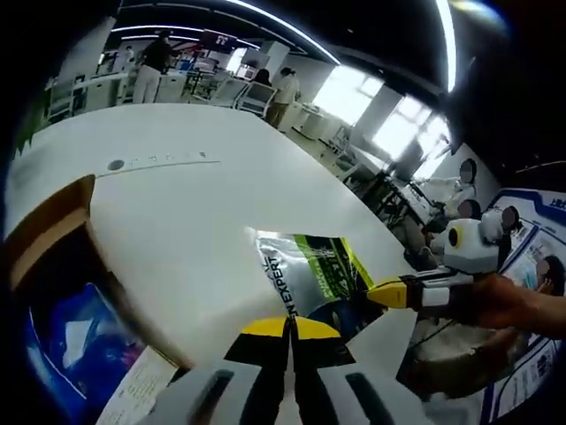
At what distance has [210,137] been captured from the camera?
46.5 centimetres

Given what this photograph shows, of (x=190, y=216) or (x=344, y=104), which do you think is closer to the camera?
(x=190, y=216)

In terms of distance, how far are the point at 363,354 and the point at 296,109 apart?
375.2 centimetres

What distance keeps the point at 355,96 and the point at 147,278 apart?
4.80 meters

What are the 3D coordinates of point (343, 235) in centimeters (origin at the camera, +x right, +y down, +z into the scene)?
(12.0, 1.1, 42.0)

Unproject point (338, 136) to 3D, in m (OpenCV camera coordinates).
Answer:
(1.064, -2.126, 3.777)

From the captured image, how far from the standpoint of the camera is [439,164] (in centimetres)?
268.6

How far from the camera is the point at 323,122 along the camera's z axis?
3.72 m

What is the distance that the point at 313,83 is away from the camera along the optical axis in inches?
145.31

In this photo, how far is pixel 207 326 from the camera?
16.7 centimetres

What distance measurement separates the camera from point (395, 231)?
149.4 centimetres

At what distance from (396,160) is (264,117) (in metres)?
2.47

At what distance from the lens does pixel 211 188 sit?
32.2 centimetres

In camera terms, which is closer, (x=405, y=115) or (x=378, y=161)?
(x=378, y=161)

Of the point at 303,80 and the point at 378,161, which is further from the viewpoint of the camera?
the point at 303,80

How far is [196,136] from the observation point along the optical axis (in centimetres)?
43.7

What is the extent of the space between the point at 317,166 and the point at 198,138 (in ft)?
1.42

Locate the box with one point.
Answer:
[53,230]
